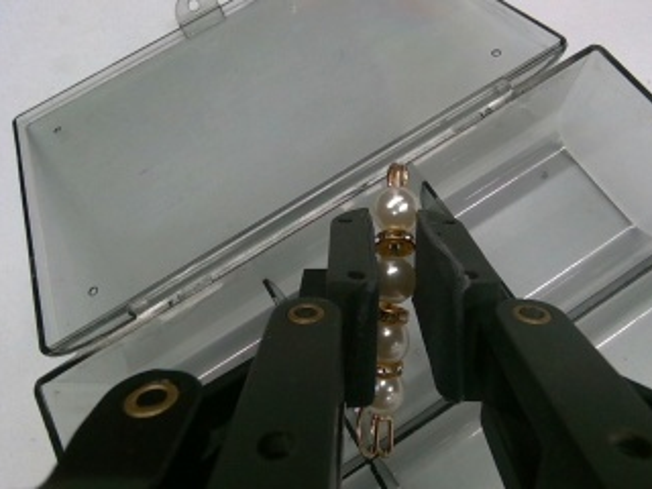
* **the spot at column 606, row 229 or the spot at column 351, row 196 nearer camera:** The spot at column 351, row 196
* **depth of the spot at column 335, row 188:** 12.6 centimetres
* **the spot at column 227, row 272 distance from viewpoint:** 12.7 centimetres
